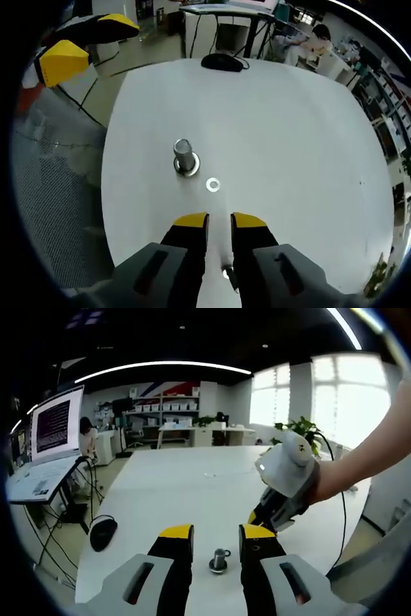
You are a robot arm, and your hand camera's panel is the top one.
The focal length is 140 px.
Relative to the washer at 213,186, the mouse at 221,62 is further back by 11.2 centimeters.
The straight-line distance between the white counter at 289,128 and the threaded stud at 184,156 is 21.8 centimeters.
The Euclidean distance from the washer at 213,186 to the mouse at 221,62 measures 30.3 centimeters.
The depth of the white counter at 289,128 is 24.6 centimeters.
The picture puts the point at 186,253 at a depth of 5.8 centimeters.
